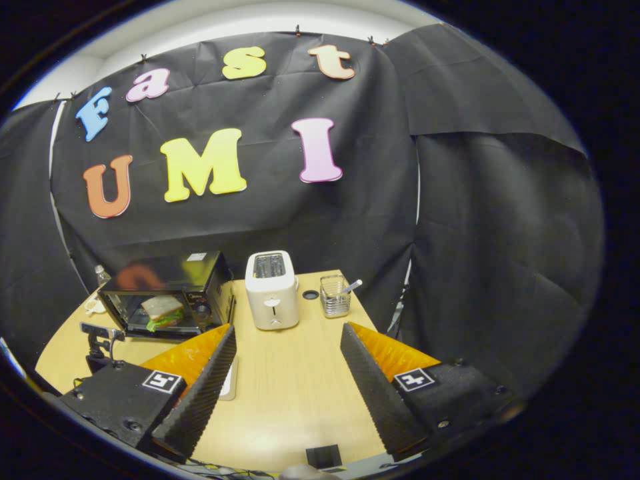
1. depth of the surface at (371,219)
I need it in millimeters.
905 mm
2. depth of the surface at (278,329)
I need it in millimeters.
515 mm
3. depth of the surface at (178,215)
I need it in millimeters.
729 mm
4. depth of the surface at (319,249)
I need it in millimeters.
889 mm
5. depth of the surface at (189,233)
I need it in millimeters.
755 mm
